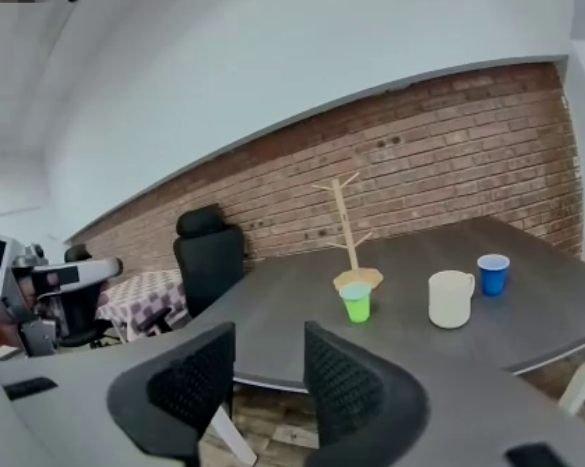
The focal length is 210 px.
Who is nearer to the camera, the surface at (275, 283) or the green cup at (356, 300)?
The green cup at (356, 300)
how far the green cup at (356, 300) from the surface at (78, 220)
317.5 cm
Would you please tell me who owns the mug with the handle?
I'm sorry, but I can't tell who owns the mug from the photo.
How far away does the surface at (274, 161) sit from the point where this was shot?
112.0 cm
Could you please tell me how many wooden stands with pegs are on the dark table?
Just one.
Which is further into the scene, the surface at (78, 220) or the surface at (292, 236)?
The surface at (78, 220)
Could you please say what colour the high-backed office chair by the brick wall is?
The office chair is black.
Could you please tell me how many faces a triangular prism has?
Five faces.
